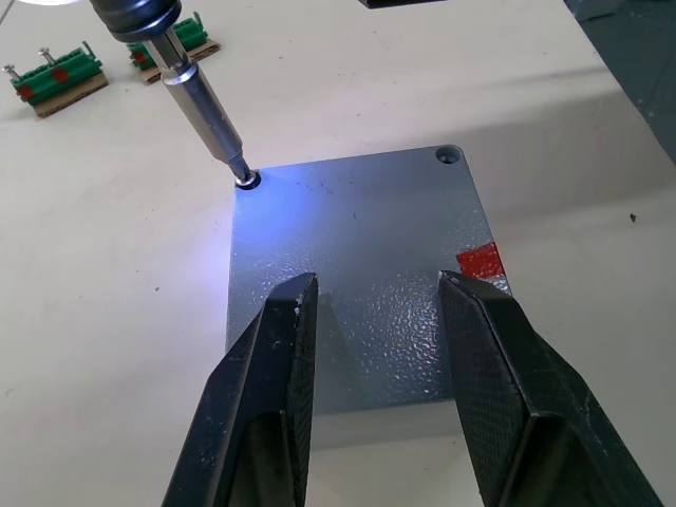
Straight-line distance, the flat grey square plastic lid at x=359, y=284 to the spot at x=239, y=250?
3.5 cm
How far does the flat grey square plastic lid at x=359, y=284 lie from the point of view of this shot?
10.5 cm
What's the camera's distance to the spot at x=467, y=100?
21.6 cm
